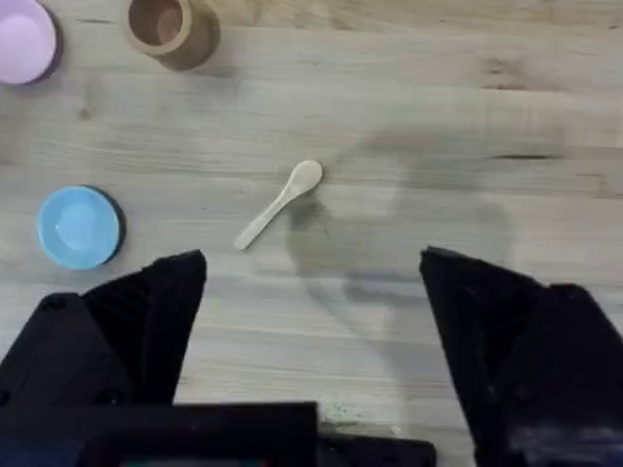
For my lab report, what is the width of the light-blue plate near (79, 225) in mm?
81
